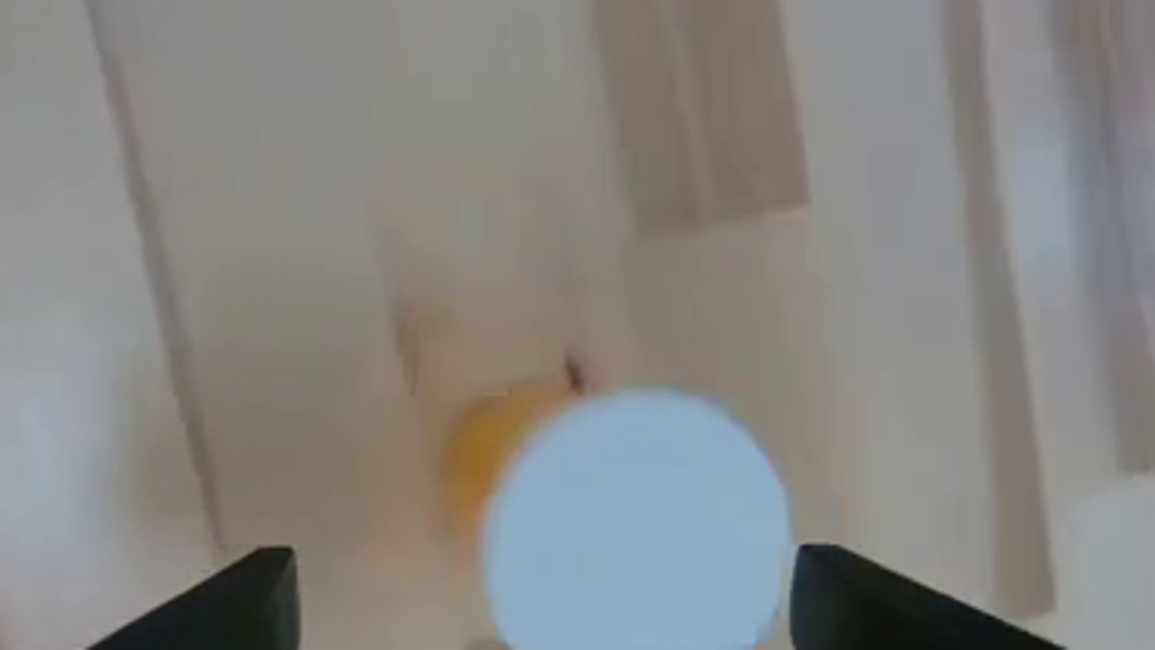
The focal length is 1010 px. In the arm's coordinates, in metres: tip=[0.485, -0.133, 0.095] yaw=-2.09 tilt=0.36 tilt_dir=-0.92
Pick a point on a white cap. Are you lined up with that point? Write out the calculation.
White cap: at (642, 549)
Going straight down, the gripper lands at: (509, 552)
Error right in the image ≈ 0.019 m
Error up in the image ≈ -0.001 m
Image right, in the arm's axes = (cos(yaw), sin(yaw)) = (cos(-2.09), sin(-2.09)) = (-0.496, -0.868)
Image up, in the arm's axes = (-sin(yaw), cos(yaw)) = (0.868, -0.496)
Move = error right × image right + error up × image up = 0.019 × (-0.496, -0.868) + (-0.001) × (0.868, -0.496) = (-0.010, -0.016) m
Goal = tip + move = (0.485, -0.133) + (-0.010, -0.016) = (0.475, -0.149) m
Length of the move = √((-0.010)² + (-0.016)²) = 0.019 m
Lined up (within 0.02 m)? 0.019 < 0.02, so yes
